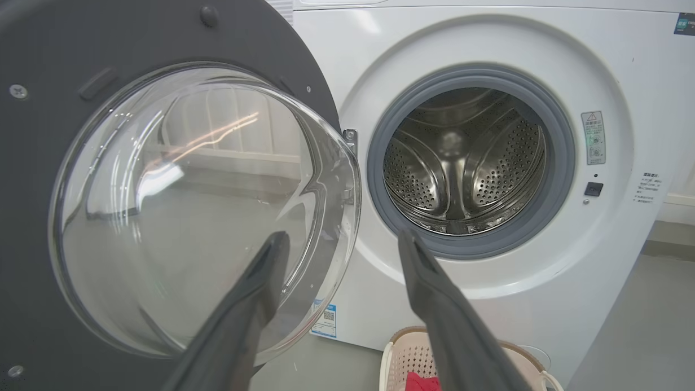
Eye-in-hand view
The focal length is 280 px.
Give me the range from the camera to pixel (x=334, y=93). Answer in a sentence.
Seen from the camera, pixel (x=334, y=93) lies at a depth of 45.5 centimetres.
Tell me the distance from the camera to pixel (x=613, y=383). Answer in a sentence.
In this image, the depth of pixel (x=613, y=383) is roughly 56.6 centimetres.
Could you tell me how far apart pixel (x=554, y=118) and pixel (x=481, y=332) really are? Answer in a sentence.
Measured point to point, pixel (x=554, y=118) and pixel (x=481, y=332) are 45.9 centimetres apart.
From the camera, how far is pixel (x=192, y=68)? Answer in a sentence.
Relative to the camera, pixel (x=192, y=68) sits at a depth of 21.6 centimetres.
